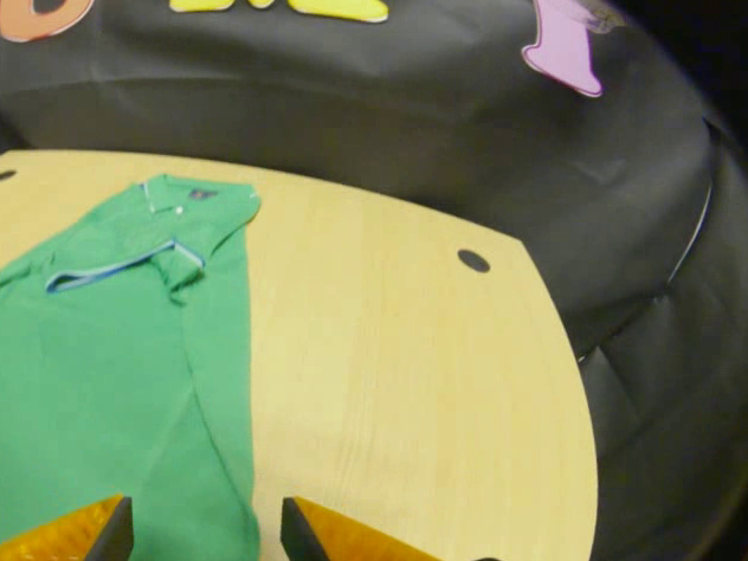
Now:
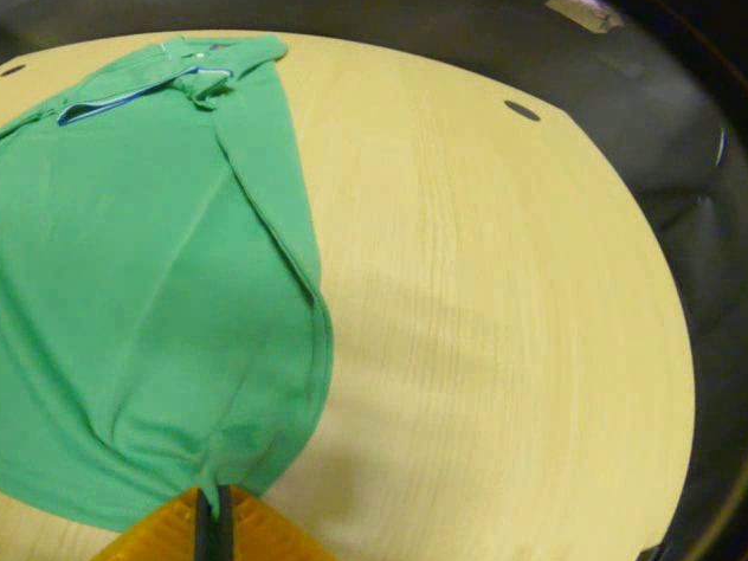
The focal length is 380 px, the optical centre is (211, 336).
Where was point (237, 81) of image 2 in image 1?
[208, 262]
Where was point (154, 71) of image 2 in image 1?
[135, 236]
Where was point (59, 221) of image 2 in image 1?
[50, 417]
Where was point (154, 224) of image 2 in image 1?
[128, 437]
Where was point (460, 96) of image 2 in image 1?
[417, 258]
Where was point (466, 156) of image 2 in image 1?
[403, 351]
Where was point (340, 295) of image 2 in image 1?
[263, 509]
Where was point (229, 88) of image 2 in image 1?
[200, 275]
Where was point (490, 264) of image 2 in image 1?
[393, 471]
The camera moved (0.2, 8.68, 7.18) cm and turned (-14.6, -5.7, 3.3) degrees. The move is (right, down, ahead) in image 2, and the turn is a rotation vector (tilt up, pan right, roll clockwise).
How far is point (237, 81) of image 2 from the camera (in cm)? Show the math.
Match in image 1: (208, 262)
Lens distortion: too large to triangulate
Estimated depth ≈ 28.3 cm
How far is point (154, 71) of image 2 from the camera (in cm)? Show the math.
Match in image 1: (135, 236)
Lens distortion: too large to triangulate
Estimated depth ≈ 30.9 cm
